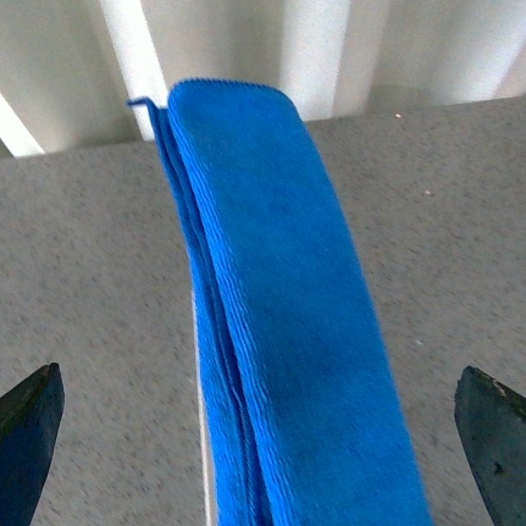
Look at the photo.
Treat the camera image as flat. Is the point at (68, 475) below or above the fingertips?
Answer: The point at (68, 475) appears below the fingertips in the camera image.
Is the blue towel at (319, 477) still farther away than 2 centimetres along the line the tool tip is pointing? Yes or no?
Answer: yes
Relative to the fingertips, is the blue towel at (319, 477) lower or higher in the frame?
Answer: In the frame, the blue towel at (319, 477) appears lower than the fingertips.
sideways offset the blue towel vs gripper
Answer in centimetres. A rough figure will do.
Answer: The sideways correction needed to align the end effector with the blue towel is 3 centimetres right.
